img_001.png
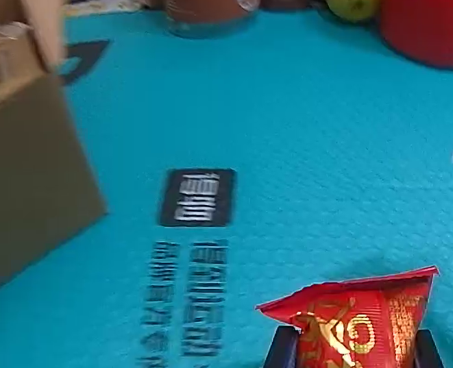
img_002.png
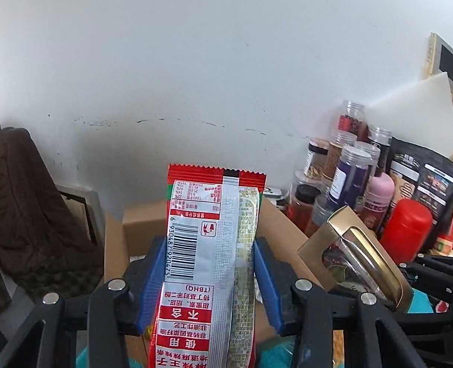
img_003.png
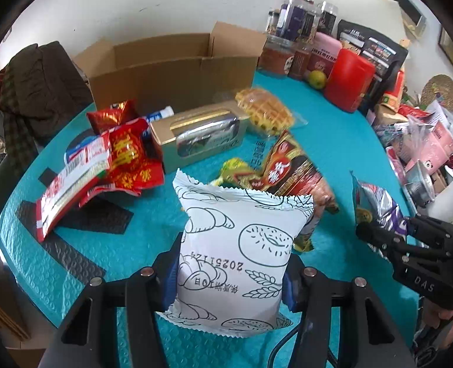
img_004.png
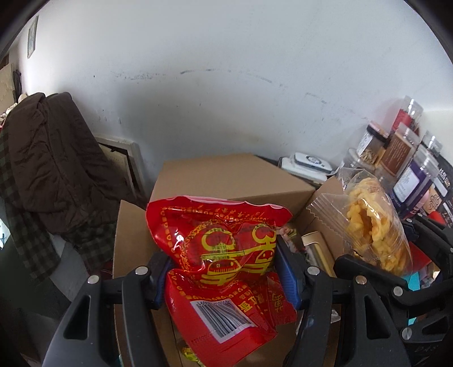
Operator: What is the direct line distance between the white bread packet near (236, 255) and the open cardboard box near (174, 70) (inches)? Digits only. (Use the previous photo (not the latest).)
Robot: 8.3
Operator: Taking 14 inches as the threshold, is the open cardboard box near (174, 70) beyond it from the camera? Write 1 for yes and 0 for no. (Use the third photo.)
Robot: 0
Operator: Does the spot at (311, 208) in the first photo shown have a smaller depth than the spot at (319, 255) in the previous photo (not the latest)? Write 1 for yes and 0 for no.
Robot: 0
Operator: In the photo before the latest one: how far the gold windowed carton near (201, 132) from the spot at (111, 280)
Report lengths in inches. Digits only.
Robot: 6.2
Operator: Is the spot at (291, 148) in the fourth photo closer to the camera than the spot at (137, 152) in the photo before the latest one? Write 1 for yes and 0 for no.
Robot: 0
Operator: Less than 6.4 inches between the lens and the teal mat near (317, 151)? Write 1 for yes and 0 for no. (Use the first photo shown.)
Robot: 0
